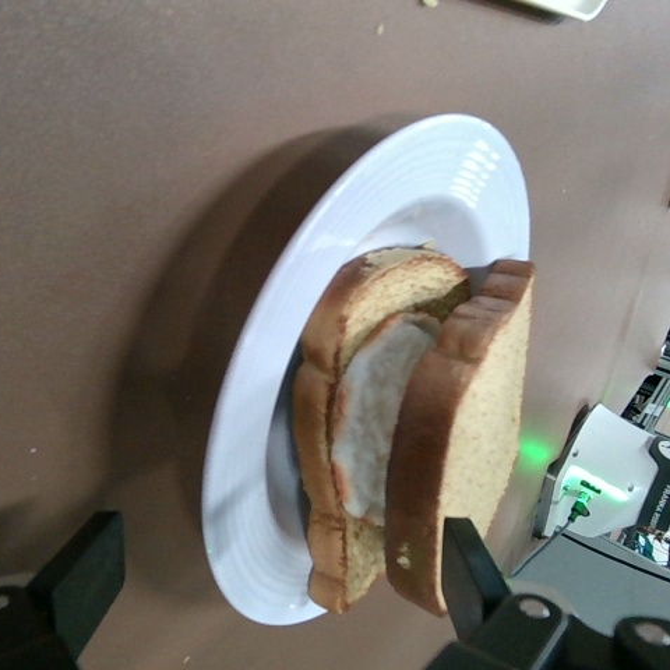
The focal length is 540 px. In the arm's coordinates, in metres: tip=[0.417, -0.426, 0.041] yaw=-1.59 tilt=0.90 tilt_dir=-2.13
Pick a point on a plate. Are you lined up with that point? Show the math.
Plate: pixel (443, 182)
Spot straight below the gripper: (242, 513)
Error right in the picture ≈ 0.106 m
Error up in the picture ≈ 0.088 m
Picture right, in the arm's axes = (cos(yaw), sin(yaw)) = (cos(-1.59), sin(-1.59)) = (-0.019, -1.000)
Picture up, in the arm's axes = (-sin(yaw), cos(yaw)) = (1.000, -0.019)
Move = error right × picture right + error up × picture up = 0.106 × (-0.019, -1.000) + 0.088 × (1.000, -0.019) = (0.086, -0.108) m
New position = tip + move = (0.417, -0.426) + (0.086, -0.108) = (0.503, -0.534) m
Length of the move = √(0.086² + (-0.108)²) = 0.138 m
Lined up (within 0.02 m)? 0.138 ≥ 0.02, so no
